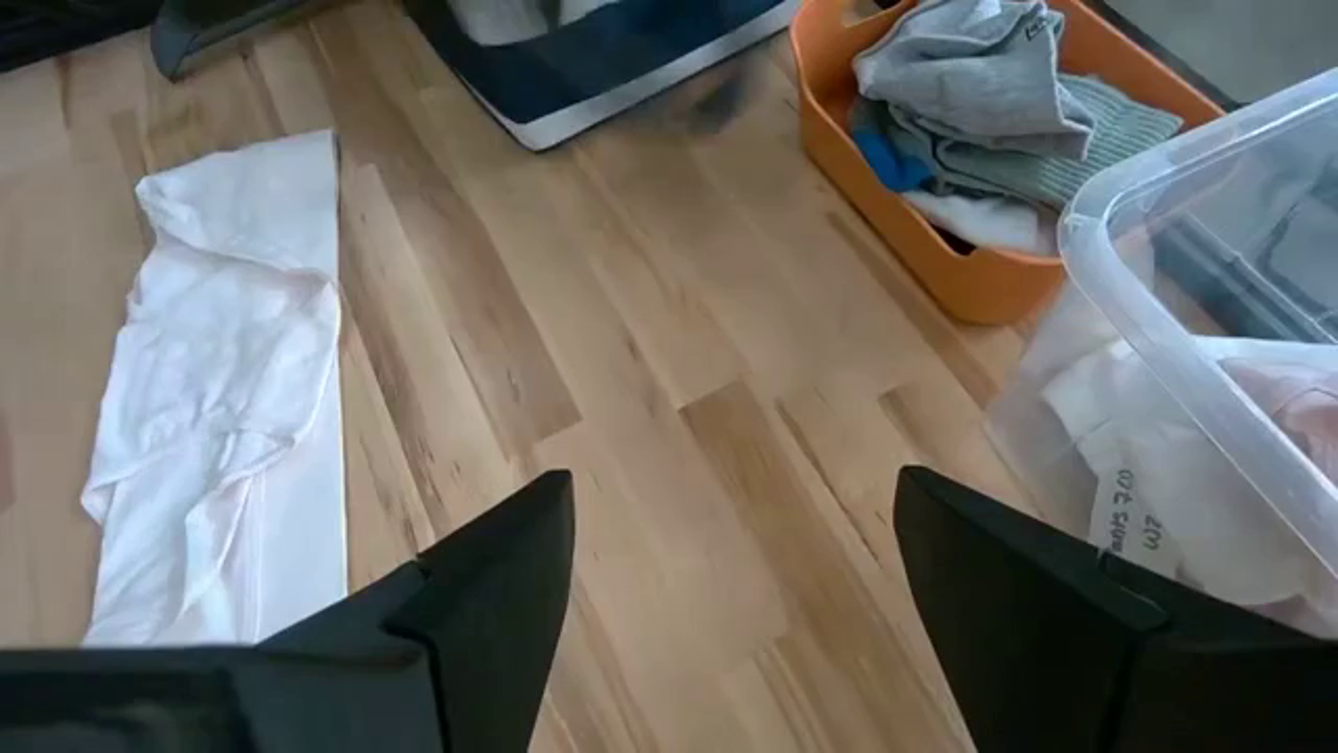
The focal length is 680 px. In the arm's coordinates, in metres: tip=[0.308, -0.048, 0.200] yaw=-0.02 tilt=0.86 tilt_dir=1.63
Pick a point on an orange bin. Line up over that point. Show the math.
Orange bin: pixel (987, 283)
Going straight down, the gripper lands at: (752, 653)
Offset right in the picture ≈ 0.122 m
Offset up in the picture ≈ 0.161 m
Picture right, in the arm's axes = (cos(yaw), sin(yaw)) = (cos(-0.02), sin(-0.02)) = (1.000, -0.020)
Picture up, in the arm's axes = (-sin(yaw), cos(yaw)) = (0.020, 1.000)
Move = offset right × picture right + offset up × picture up = 0.122 × (1.000, -0.020) + 0.161 × (0.020, 1.000) = (0.125, 0.159) m
Target = tip + move = (0.308, -0.048) + (0.125, 0.159) = (0.433, 0.111) m
Distance to move = √(0.125² + 0.159²) = 0.202 m
Lined up to begin with (within 0.02 m)? 0.202 ≥ 0.02, so no
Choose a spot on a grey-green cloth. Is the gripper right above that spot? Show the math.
Grey-green cloth: pixel (987, 170)
Going straight down, the gripper lands at: (752, 653)
Offset right in the picture ≈ 0.128 m
Offset up in the picture ≈ 0.217 m
Picture right, in the arm's axes = (cos(yaw), sin(yaw)) = (cos(-0.02), sin(-0.02)) = (1.000, -0.020)
Picture up, in the arm's axes = (-sin(yaw), cos(yaw)) = (0.020, 1.000)
Move = offset right × picture right + offset up × picture up = 0.128 × (1.000, -0.020) + 0.217 × (0.020, 1.000) = (0.132, 0.214) m
Target = tip + move = (0.308, -0.048) + (0.132, 0.214) = (0.440, 0.166) m
Distance to move = √(0.132² + 0.214²) = 0.251 m
Lined up (within 0.02 m)? 0.251 ≥ 0.02, so no
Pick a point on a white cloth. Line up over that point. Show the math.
White cloth: pixel (216, 477)
Going straight down, the gripper lands at: (752, 653)
Offset right in the picture ≈ -0.263 m
Offset up in the picture ≈ 0.080 m
Picture right, in the arm's axes = (cos(yaw), sin(yaw)) = (cos(-0.02), sin(-0.02)) = (1.000, -0.020)
Picture up, in the arm's axes = (-sin(yaw), cos(yaw)) = (0.020, 1.000)
Move = offset right × picture right + offset up × picture up = -0.263 × (1.000, -0.020) + 0.080 × (0.020, 1.000) = (-0.261, 0.085) m
Target = tip + move = (0.308, -0.048) + (-0.261, 0.085) = (0.047, 0.037) m
Distance to move = √((-0.261)² + 0.085²) = 0.274 m
Lined up to begin with (within 0.02 m)? 0.274 ≥ 0.02, so no
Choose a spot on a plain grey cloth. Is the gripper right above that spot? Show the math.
Plain grey cloth: pixel (958, 70)
Going straight down, the gripper lands at: (752, 653)
Offset right in the picture ≈ 0.108 m
Offset up in the picture ≈ 0.242 m
Picture right, in the arm's axes = (cos(yaw), sin(yaw)) = (cos(-0.02), sin(-0.02)) = (1.000, -0.020)
Picture up, in the arm's axes = (-sin(yaw), cos(yaw)) = (0.020, 1.000)
Move = offset right × picture right + offset up × picture up = 0.108 × (1.000, -0.020) + 0.242 × (0.020, 1.000) = (0.113, 0.240) m
Target = tip + move = (0.308, -0.048) + (0.113, 0.240) = (0.421, 0.192) m
Distance to move = √(0.113² + 0.240²) = 0.265 m
Lined up (within 0.02 m)? 0.265 ≥ 0.02, so no
